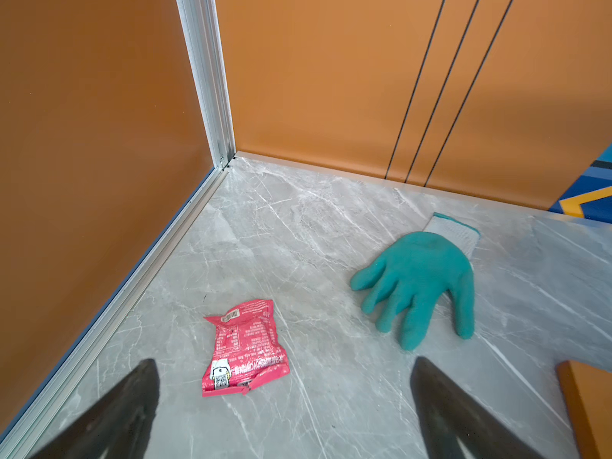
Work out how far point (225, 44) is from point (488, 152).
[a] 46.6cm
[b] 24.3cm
[a]
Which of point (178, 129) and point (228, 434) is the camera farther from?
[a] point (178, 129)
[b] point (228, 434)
[a]
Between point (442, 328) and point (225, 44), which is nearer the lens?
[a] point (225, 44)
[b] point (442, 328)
[b]
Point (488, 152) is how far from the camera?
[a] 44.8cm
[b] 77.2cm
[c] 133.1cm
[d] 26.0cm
[a]
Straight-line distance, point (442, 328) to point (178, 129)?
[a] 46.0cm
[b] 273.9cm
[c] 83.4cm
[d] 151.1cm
[a]
